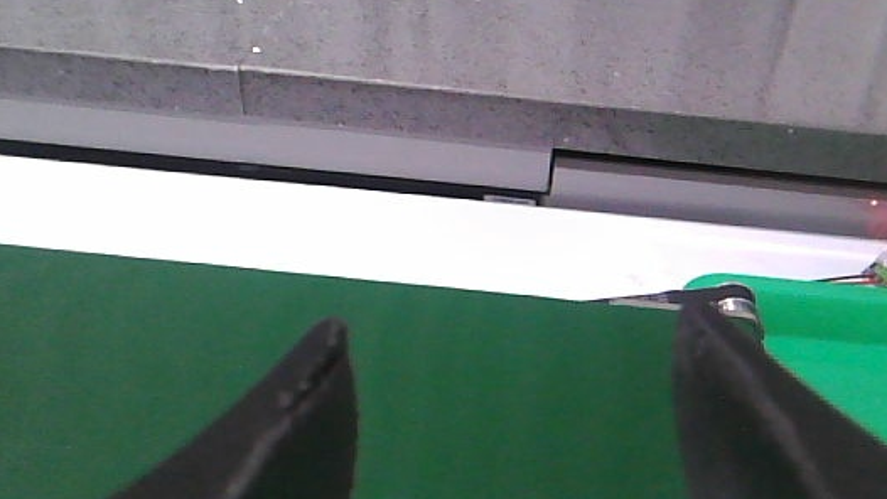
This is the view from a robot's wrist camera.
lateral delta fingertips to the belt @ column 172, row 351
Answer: Best guess: 156 millimeters to the left.
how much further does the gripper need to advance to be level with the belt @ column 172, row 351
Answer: Still 231 millimeters.
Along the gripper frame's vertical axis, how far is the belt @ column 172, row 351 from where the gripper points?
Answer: Shift 153 millimeters down.
